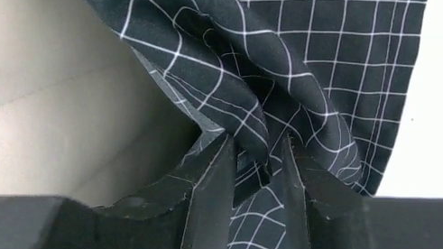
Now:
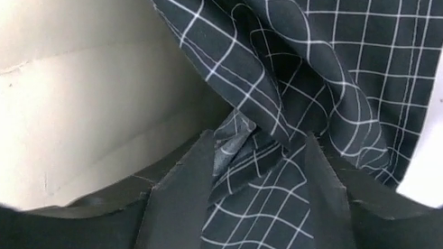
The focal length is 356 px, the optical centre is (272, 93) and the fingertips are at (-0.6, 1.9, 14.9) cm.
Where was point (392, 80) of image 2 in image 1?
[365, 97]
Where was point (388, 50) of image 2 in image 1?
[361, 68]
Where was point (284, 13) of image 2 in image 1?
[265, 48]
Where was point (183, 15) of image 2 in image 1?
[162, 56]
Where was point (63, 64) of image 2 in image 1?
[22, 109]
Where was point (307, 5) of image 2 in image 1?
[278, 26]
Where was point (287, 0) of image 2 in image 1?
[268, 33]
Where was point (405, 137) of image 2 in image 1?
[377, 151]
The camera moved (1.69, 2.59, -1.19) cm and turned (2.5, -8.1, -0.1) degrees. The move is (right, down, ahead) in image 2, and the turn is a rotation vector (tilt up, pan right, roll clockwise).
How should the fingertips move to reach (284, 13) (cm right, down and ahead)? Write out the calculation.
In image 1: (265, 48)
Lens distortion: small
Corrected for the turn = (265, 48) rotated by (-2.5, 8.1, 0.1) degrees = (316, 63)
Shift in y = 63 − 13 = 50 px
Pixels from centre = 63 − 93 = -30 px
Depth = (focal length × move down − pixels from centre × move ahead) / shift = (356 × 2.59 − (-30) × (-1.19)) / 50 = (922.04 − 35.7) / 50 = 886.34 / 50 = 17.7 cm
Right of the camera = (x − centre x) × depth / focal length = (284 − 272) × 17.7 / 356 = 0.6 cm
Down from the camera = (y − centre y) × depth / focal length = (13 − 93) × 17.7 / 356 = -4.0 cm
Offset = (right, down, depth) − fingertips = (0.6, -4.0, 17.7) − (-0.6, 1.9, 14.9) = (1.2, -5.9, 2.8) cm
Between the fingers? no
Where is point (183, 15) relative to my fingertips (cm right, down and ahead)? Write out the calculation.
In image 1: (162, 56)
Lens distortion: small
Corrected for the turn = (162, 56) rotated by (-2.5, 8.1, 0.1) degrees = (216, 72)
Shift in y = 72 − 15 = 57 px
Pixels from centre = 72 − 93 = -21 px
Depth = (focal length × move down − pixels from centre × move ahead) / shift = (356 × 2.59 − (-21) × (-1.19)) / 57 = (922.04 − 24.99) / 57 = 897.05 / 57 = 15.7 cm
Right of the camera = (x − centre x) × depth / focal length = (183 − 272) × 15.7 / 356 = -3.9 cm
Down from the camera = (y − centre y) × depth / focal length = (15 − 93) × 15.7 / 356 = -3.4 cm
Offset = (right, down, depth) − fingertips = (-3.9, -3.4, 15.7) − (-0.6, 1.9, 14.9) = (-3.3, -5.3, 0.8) cm
Between the fingers? no
